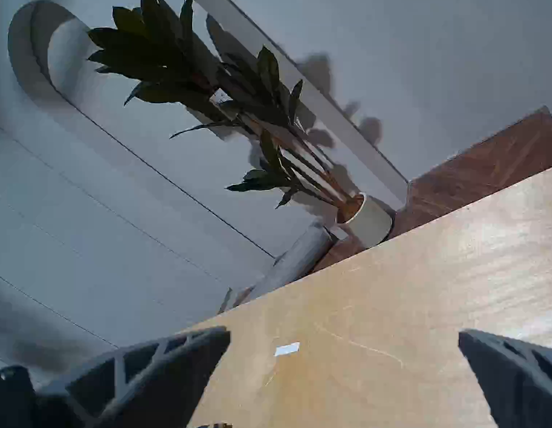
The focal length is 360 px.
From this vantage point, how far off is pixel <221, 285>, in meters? About 2.969 meters
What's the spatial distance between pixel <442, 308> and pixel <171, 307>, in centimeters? About 264.4 centimeters
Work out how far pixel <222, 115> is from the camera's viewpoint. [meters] About 1.552 meters
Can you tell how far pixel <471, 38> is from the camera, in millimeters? About 1307 millimeters
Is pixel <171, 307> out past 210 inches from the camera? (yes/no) No
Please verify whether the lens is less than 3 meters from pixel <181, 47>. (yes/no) Yes
